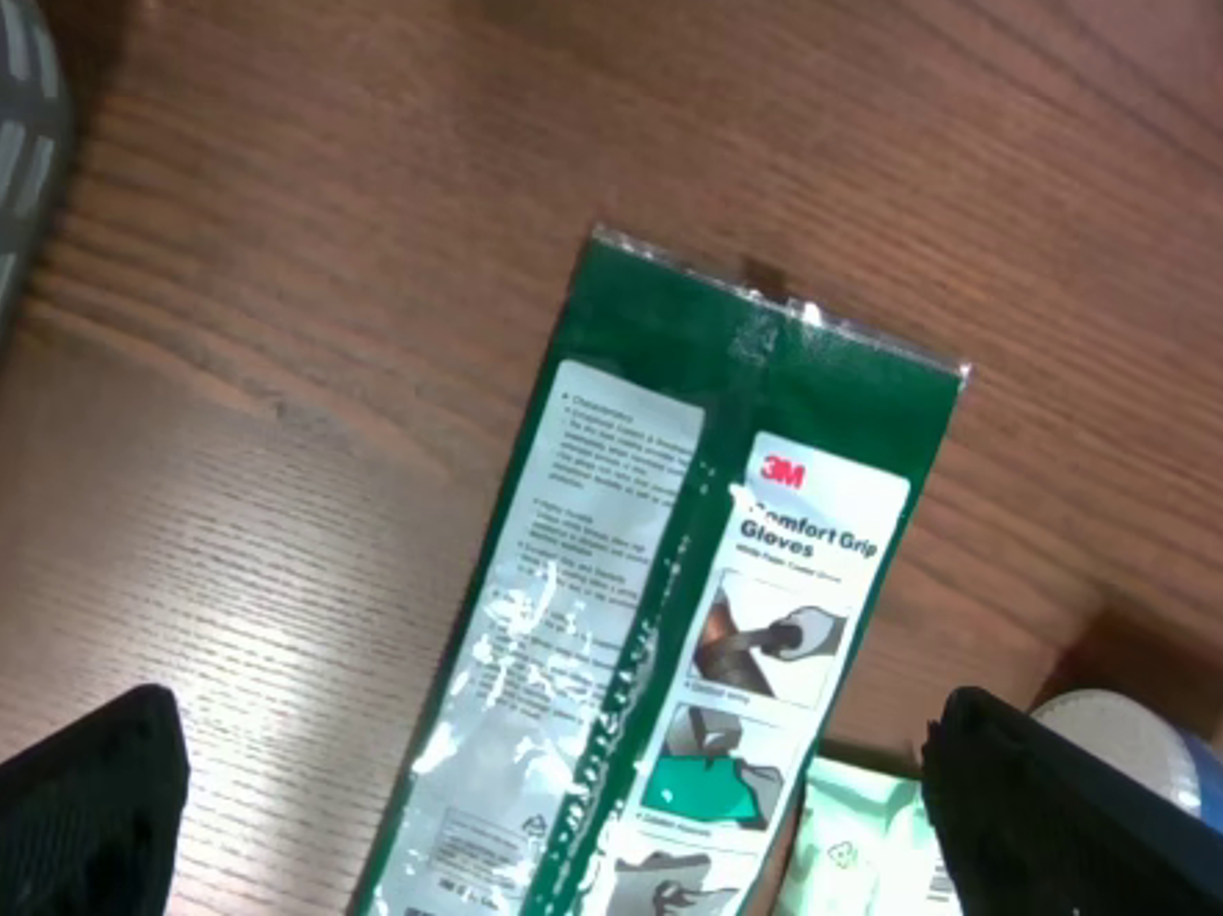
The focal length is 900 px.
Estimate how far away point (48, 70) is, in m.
0.220
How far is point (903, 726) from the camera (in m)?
0.337
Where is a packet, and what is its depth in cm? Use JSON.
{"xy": [734, 422], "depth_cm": 29.8}
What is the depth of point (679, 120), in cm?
29.3
